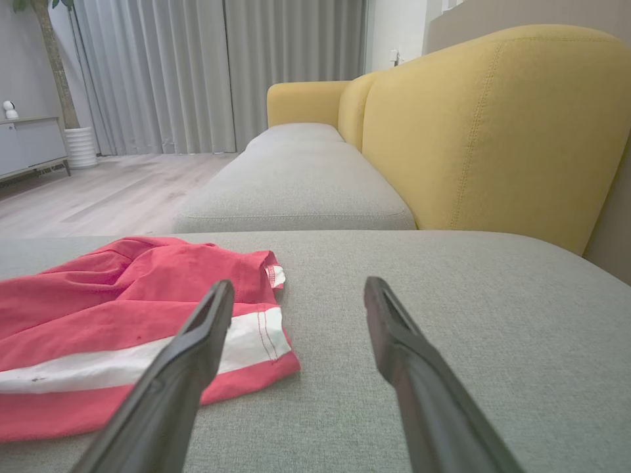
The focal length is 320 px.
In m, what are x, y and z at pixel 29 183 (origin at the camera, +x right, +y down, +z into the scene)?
(-2.332, -0.440, 2.485)

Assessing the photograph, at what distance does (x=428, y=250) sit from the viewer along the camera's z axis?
1.409 feet

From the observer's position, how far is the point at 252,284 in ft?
0.878

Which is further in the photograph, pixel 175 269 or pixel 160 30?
pixel 160 30

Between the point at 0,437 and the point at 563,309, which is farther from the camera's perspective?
the point at 563,309

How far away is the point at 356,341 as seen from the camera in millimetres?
263

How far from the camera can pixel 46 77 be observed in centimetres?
287.6

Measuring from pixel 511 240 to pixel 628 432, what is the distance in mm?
333

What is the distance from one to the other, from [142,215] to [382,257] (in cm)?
169.2

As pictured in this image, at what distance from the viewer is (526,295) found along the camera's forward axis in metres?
0.337

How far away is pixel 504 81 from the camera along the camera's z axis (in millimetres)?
564

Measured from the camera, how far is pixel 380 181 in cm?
90.8

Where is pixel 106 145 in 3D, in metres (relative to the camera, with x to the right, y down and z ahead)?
(-2.413, -1.058, 3.659)

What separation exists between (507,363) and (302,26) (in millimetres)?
3846

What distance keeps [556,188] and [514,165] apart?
94mm

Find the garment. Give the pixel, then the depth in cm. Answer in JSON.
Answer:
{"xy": [70, 328], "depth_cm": 21.4}

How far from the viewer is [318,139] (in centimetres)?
174.7

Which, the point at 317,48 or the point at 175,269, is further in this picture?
the point at 317,48
